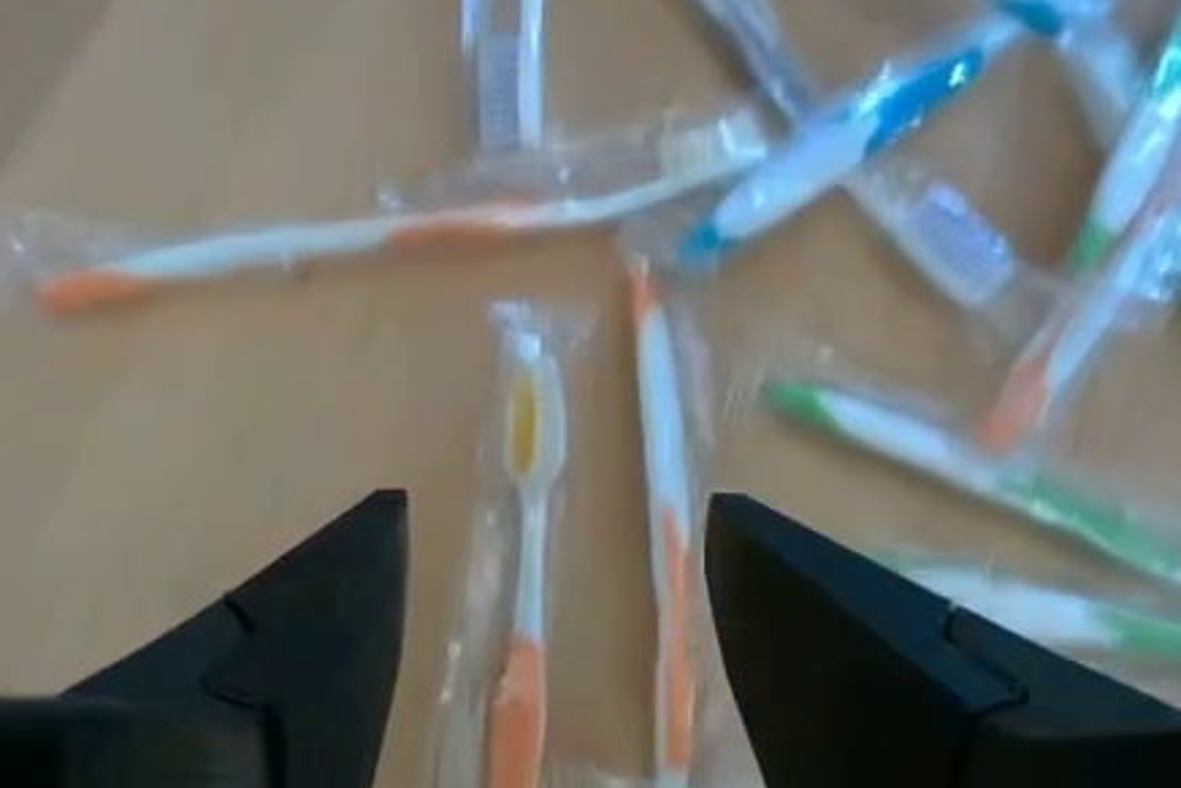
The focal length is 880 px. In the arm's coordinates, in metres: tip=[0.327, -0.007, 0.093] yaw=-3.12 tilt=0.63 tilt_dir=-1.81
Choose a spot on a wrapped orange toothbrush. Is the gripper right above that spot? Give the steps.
Wrapped orange toothbrush: pixel (534, 532)
Where the gripper would land: (441, 564)
Gap right in the image ≈ 0.022 m
Gap up in the image ≈ 0.008 m
Image right, in the arm's axes = (cos(yaw), sin(yaw)) = (cos(-3.12), sin(-3.12)) = (-1.000, -0.022)
Image up, in the arm's axes = (-sin(yaw), cos(yaw)) = (0.022, -1.000)
Move = gap right · image right + gap up · image up = 0.022 · (-1.000, -0.022) + 0.008 · (0.022, -1.000) = (-0.022, -0.008) m
Target = tip + move = (0.327, -0.007) + (-0.022, -0.008) = (0.305, -0.015) m
Length of the move = √((-0.022)² + (-0.008)²) = 0.023 m
Lined up (within 0.02 m)? 0.023 ≥ 0.02, so no
